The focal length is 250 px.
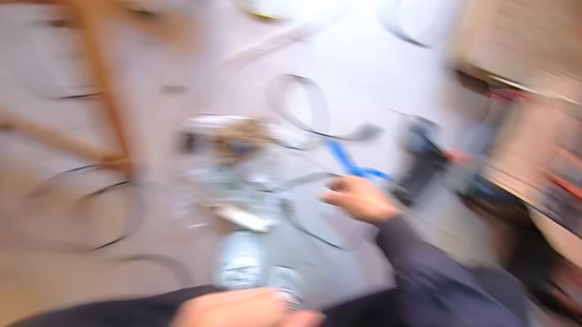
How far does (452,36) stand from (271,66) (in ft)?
1.644

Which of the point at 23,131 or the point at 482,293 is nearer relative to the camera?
the point at 482,293

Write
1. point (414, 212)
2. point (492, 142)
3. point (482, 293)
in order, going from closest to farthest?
point (482, 293), point (492, 142), point (414, 212)

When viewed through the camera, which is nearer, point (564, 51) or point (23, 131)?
point (23, 131)

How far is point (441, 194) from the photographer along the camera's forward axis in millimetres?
733

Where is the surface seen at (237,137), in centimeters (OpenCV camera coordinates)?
(-13.4, -6.5, 62.9)

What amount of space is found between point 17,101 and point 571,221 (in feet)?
4.267

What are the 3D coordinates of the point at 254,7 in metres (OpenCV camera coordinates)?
(-0.091, -0.393, 0.638)

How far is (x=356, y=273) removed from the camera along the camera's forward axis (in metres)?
0.693

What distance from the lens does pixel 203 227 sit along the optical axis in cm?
62.3

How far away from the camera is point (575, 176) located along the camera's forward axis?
529mm

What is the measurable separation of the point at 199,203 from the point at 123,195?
0.179 m

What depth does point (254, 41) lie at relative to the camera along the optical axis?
0.654 meters

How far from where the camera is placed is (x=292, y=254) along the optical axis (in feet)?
2.253

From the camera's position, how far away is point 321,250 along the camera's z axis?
702 millimetres

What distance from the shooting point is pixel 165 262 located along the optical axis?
62.0 cm

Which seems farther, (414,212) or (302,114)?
(414,212)

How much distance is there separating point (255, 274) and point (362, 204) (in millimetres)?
339

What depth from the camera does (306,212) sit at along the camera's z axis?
0.691 metres

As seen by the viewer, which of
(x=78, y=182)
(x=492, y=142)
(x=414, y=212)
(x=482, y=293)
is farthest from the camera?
(x=414, y=212)

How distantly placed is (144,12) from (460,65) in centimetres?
81.1

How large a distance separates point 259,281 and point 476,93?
754 millimetres

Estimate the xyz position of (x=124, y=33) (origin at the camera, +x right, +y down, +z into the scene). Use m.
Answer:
(-0.370, -0.290, 0.563)
